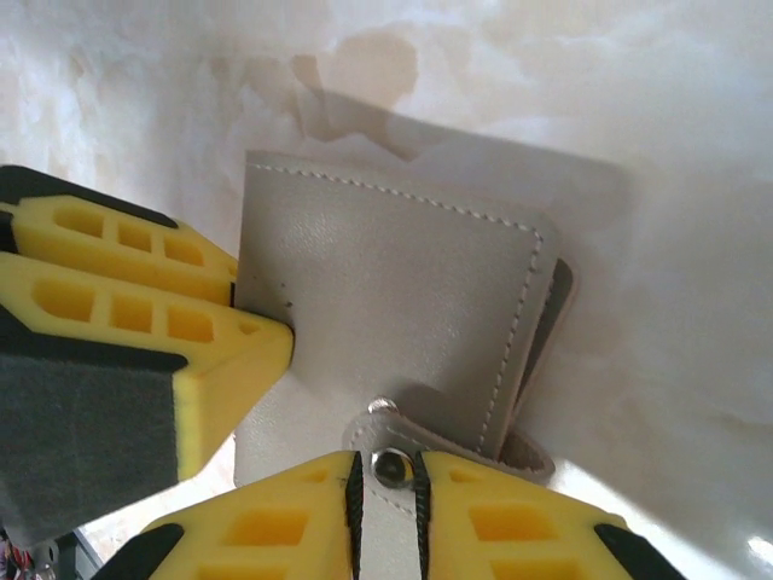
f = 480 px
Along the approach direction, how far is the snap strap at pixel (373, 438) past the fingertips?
6 millimetres.
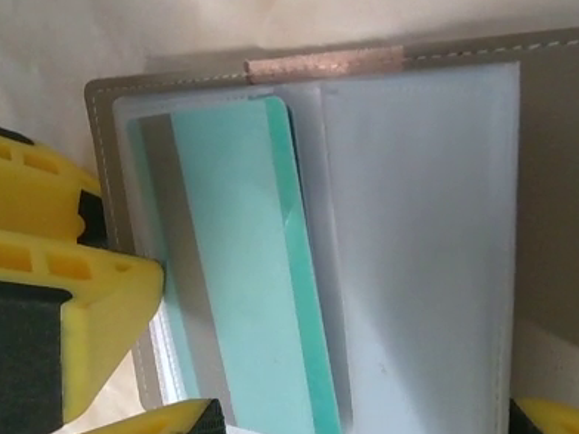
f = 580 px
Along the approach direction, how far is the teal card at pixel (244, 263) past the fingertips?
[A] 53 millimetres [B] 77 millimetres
[A] 53 millimetres
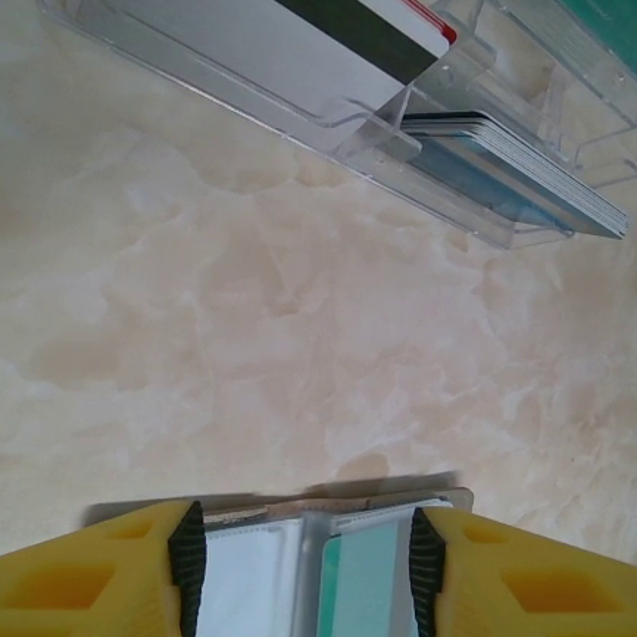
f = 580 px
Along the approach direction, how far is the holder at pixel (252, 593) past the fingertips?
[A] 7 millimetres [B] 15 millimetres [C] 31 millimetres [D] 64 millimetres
[D] 64 millimetres
